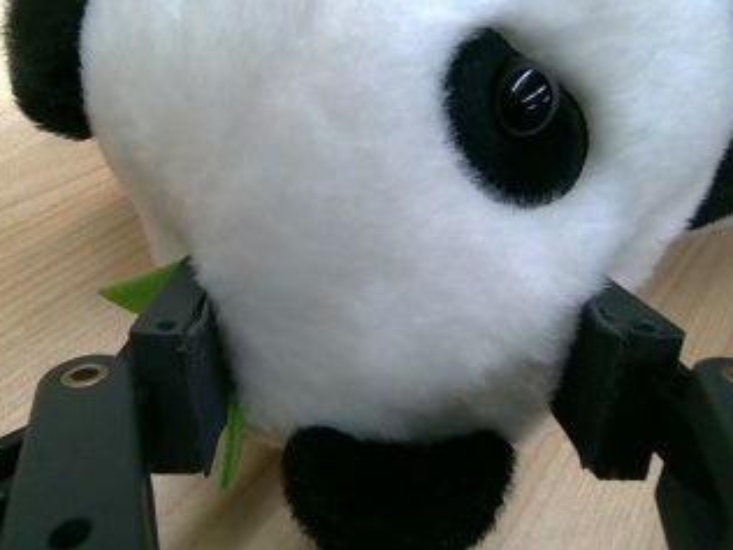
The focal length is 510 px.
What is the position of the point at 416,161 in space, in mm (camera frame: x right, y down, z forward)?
(8, -18, 79)

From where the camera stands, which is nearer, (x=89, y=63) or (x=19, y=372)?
(x=89, y=63)

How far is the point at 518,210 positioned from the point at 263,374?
2.06 inches

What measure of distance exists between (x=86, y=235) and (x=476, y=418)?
0.12m

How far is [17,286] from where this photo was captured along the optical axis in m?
0.13

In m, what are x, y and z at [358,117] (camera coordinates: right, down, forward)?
(-0.001, -0.024, 0.077)

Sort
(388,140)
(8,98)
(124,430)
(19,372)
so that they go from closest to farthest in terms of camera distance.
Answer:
(124,430) < (388,140) < (19,372) < (8,98)

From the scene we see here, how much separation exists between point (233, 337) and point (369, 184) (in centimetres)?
3.5

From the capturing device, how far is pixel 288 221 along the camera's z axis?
83mm

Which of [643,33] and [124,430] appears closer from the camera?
[124,430]

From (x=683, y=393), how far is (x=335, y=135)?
0.06 meters

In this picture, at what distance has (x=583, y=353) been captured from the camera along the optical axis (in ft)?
0.27

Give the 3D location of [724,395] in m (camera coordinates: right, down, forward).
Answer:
(0.043, 0.015, 0.064)

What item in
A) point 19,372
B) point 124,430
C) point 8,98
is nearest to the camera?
point 124,430

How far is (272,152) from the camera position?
81mm

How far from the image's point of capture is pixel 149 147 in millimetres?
96

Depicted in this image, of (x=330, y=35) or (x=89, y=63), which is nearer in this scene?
(x=330, y=35)

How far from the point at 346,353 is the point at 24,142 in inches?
5.14

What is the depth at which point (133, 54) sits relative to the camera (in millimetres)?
89

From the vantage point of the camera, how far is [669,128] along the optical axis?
0.09 m

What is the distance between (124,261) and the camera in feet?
0.46

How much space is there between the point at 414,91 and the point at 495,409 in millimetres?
59

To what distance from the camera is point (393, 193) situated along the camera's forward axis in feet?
0.26
